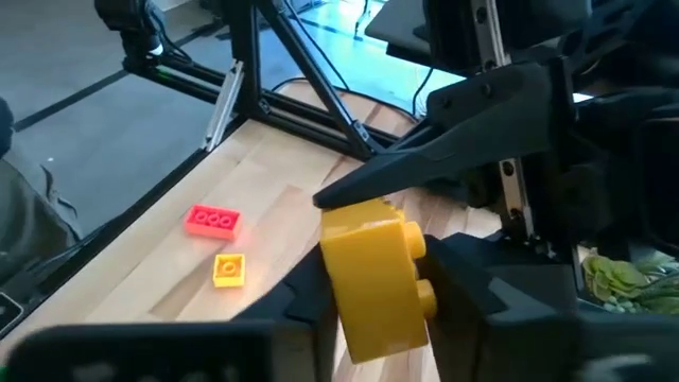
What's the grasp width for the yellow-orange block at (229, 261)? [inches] 1.4
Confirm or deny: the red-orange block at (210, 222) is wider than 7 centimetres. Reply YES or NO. NO.
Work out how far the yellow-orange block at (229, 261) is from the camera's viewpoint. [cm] 41.6
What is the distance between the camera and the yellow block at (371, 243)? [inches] 3.2
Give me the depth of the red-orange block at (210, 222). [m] 0.439
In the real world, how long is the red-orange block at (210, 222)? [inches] 2.8
